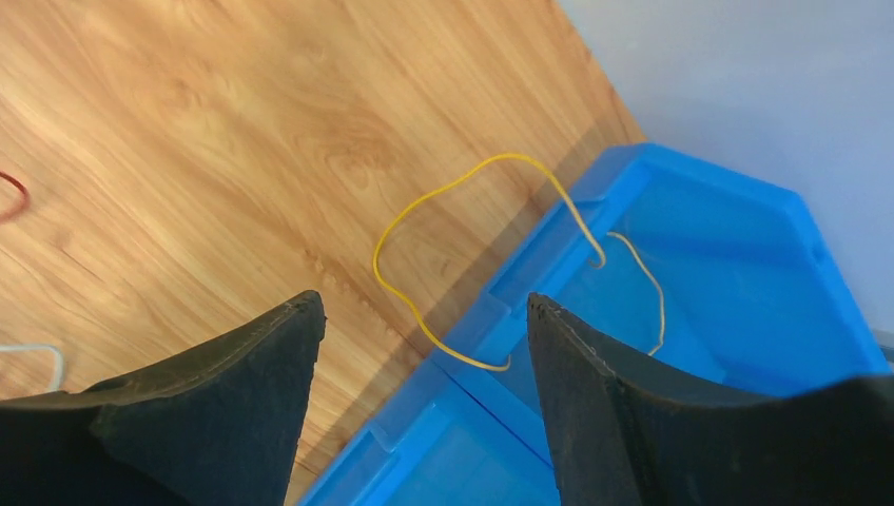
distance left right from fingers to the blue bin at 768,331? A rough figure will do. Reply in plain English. Something like 20 centimetres right.
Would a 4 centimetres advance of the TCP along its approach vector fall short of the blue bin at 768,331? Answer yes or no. yes
